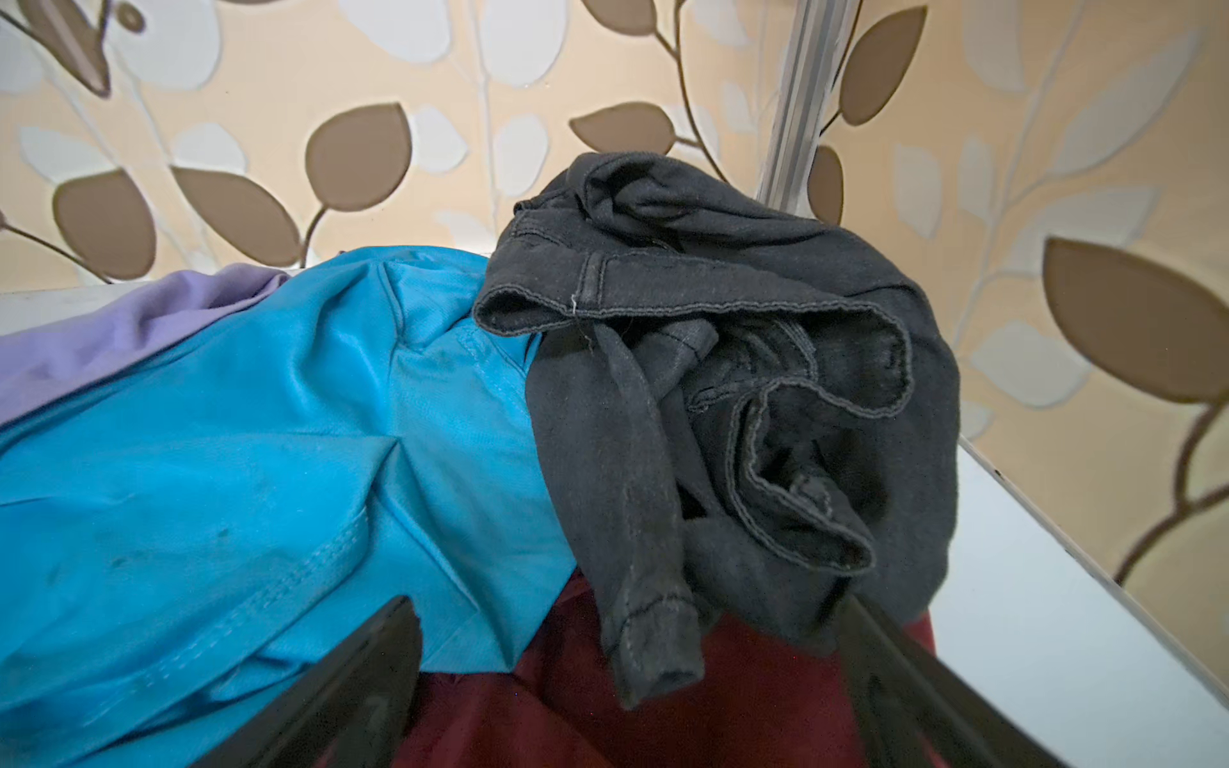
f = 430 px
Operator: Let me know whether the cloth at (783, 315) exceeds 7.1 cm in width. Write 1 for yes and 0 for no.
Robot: 1
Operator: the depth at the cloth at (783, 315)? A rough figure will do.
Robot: 7 in
